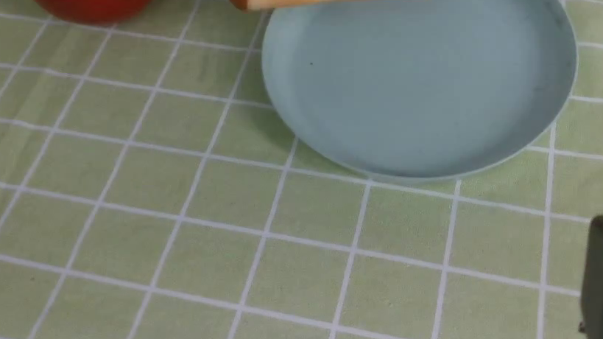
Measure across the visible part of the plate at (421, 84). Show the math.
Real span ≈ 18.4 cm
Edges: (289, 127), (565, 14)
Span in the image = sqrt((565 - 289)^2 + (127 - 14)^2) = 298 px
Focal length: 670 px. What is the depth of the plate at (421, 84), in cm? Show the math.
Depth = focal length * real span / span in the image = 670 * 18.4 / 298 = 41.4 cm
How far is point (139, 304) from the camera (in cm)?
33.9
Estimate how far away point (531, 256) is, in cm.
34.1
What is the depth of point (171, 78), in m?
0.423
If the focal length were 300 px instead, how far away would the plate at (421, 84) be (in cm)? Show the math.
Depth = focal length * real span / span in the image = 300 * 18.4 / 298 = 18.5 cm
